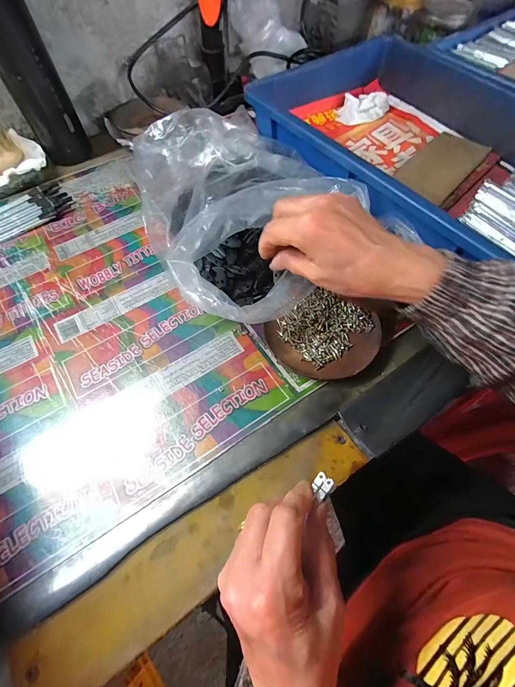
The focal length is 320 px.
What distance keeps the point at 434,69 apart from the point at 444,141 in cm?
11.6

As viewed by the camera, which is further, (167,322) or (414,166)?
(414,166)

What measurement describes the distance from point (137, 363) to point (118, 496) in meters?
0.123

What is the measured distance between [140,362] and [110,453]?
0.088m

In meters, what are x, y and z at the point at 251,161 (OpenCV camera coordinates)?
(-0.007, -0.218, 0.385)

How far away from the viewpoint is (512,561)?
0.302 m

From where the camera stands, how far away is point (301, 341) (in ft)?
1.065

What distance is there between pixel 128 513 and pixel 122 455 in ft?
0.154

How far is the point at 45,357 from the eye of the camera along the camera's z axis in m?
0.332

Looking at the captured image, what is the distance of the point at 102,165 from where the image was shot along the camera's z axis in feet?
1.574

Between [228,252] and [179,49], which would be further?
[179,49]

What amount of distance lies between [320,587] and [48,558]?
0.207 metres

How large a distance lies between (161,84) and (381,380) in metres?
0.579

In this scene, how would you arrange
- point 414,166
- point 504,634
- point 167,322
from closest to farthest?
1. point 504,634
2. point 167,322
3. point 414,166

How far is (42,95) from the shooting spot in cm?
42.1

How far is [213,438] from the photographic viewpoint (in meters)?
0.288

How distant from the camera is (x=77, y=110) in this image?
49.4cm

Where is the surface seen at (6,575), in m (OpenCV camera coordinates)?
(-0.188, 0.174, 0.242)

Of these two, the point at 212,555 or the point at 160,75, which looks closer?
the point at 212,555

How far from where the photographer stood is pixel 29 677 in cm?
21.3

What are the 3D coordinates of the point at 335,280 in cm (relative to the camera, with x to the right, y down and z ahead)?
(6.0, -4.9, 24.9)

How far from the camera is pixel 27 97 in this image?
1.363 feet

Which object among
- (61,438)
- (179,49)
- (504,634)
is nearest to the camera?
(504,634)
